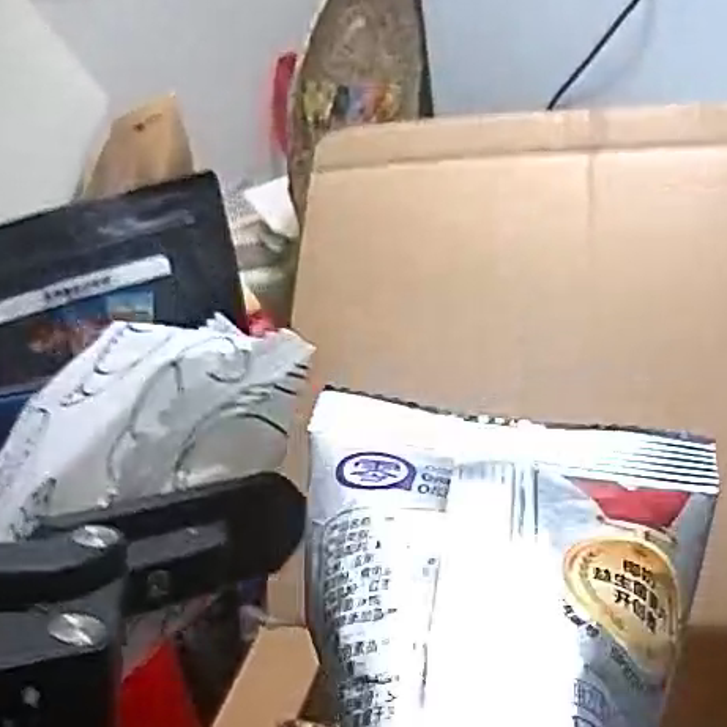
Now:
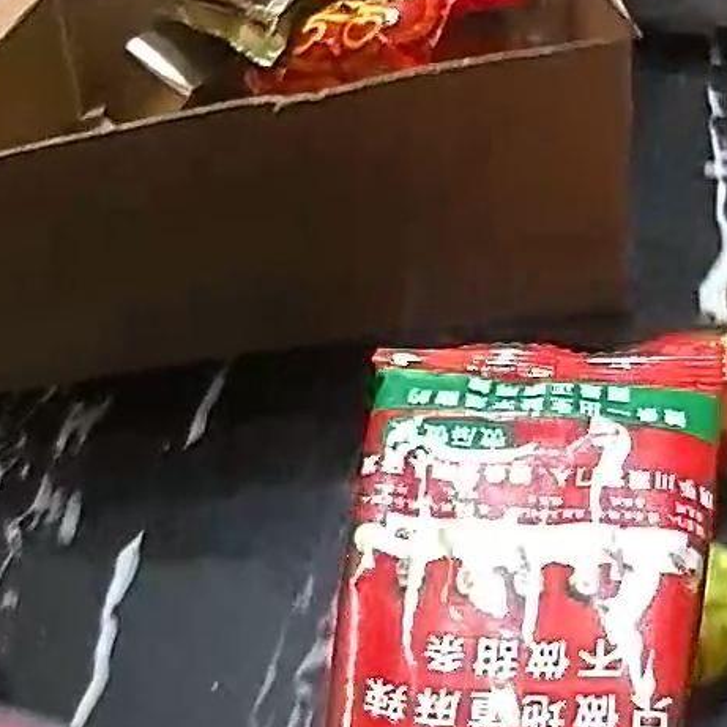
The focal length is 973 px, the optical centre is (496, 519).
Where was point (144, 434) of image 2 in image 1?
out of view
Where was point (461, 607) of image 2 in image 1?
out of view
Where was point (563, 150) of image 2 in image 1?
out of view
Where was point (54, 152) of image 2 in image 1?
out of view
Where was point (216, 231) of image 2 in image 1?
out of view
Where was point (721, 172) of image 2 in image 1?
out of view
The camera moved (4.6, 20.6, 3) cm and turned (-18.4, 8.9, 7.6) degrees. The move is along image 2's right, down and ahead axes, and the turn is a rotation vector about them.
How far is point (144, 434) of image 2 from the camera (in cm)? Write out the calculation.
Same point in image 1: out of view, so can't triangulate
Depth by eye ≈ 27.1 cm
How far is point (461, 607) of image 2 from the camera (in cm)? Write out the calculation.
Same point in image 1: out of view, so can't triangulate
Depth by eye ≈ 13.1 cm
